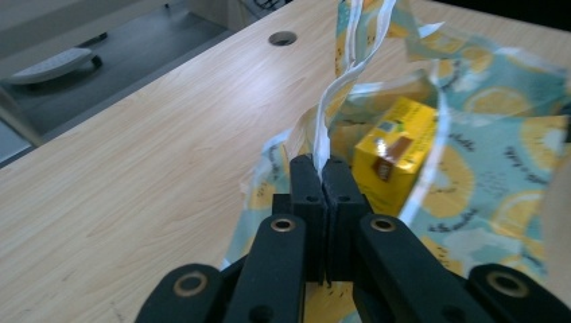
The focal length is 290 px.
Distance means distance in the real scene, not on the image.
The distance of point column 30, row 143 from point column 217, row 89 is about 47 inches.
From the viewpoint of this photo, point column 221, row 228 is 11 inches away.
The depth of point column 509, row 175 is 7 inches.
